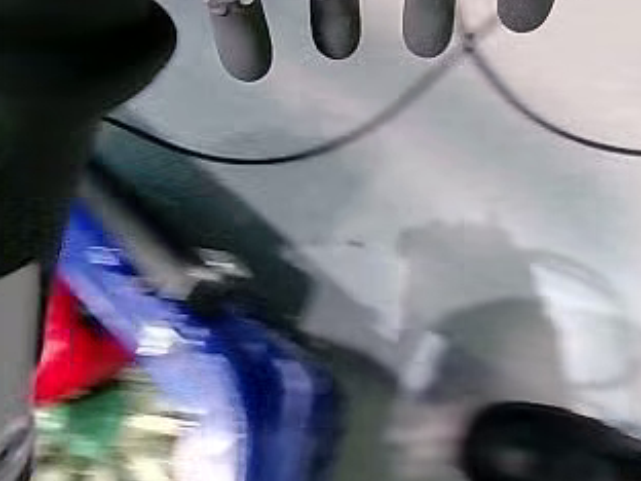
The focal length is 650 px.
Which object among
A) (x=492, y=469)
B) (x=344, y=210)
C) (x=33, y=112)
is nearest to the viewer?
(x=33, y=112)

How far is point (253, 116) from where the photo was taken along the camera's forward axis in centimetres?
58.9

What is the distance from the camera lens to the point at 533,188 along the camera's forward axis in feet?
1.654

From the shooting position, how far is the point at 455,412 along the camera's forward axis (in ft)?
1.632

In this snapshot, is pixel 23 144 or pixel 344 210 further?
pixel 344 210

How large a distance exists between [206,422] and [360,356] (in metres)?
0.344

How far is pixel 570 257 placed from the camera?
488mm

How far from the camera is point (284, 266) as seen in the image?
55.5 centimetres

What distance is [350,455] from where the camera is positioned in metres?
0.516

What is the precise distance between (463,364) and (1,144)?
1.562ft

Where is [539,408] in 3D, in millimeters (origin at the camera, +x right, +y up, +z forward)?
(158, -120, 465)

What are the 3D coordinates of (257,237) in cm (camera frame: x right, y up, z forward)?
(-5.3, 0.3, 56.6)

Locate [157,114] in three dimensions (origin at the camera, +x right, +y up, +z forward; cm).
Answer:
(-15.3, 12.1, 62.0)

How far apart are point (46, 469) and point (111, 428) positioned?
0.043 meters

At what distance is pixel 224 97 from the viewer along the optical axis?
602 millimetres

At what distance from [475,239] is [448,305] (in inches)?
2.23

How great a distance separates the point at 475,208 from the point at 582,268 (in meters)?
0.093

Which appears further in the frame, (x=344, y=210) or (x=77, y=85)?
(x=344, y=210)

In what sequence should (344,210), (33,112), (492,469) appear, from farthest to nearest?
(344,210), (492,469), (33,112)

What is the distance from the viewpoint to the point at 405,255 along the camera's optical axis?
52.5 cm

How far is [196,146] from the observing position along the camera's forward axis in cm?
60.1

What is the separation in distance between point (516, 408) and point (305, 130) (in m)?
0.287
